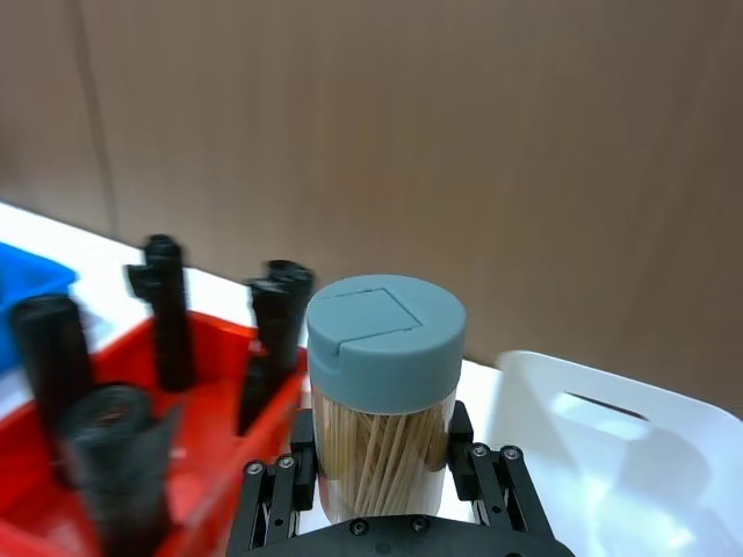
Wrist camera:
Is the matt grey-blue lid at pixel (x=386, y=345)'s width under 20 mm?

no

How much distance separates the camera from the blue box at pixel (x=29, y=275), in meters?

~0.530 m

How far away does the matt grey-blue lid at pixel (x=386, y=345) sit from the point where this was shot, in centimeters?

~11.1 cm

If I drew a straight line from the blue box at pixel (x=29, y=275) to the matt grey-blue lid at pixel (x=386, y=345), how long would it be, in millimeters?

~580 mm

